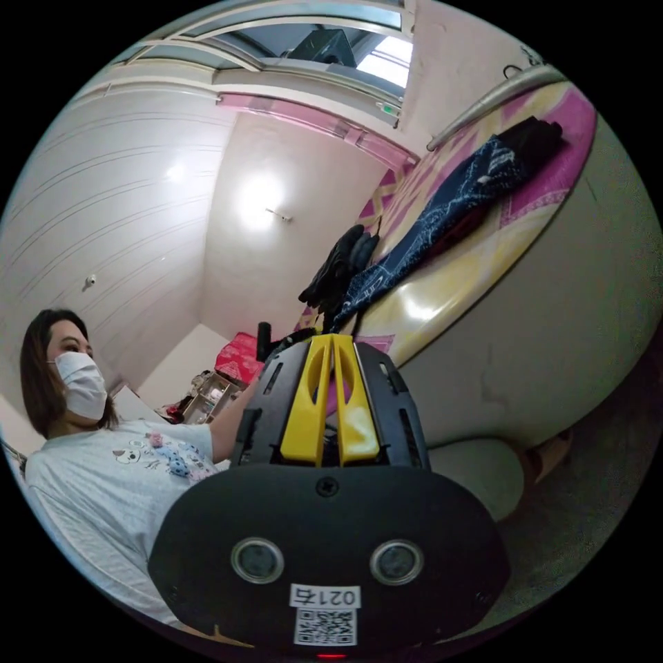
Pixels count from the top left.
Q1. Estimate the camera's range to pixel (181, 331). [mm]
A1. Maybe 3211mm.

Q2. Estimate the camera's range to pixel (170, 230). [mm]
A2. Maybe 1854mm.

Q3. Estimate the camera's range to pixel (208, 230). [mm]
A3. Maybe 2409mm.

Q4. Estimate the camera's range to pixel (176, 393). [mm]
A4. Maybe 2719mm.

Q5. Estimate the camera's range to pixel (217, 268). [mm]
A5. Maybe 2792mm.

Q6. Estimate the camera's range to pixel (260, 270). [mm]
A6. Maybe 2674mm.

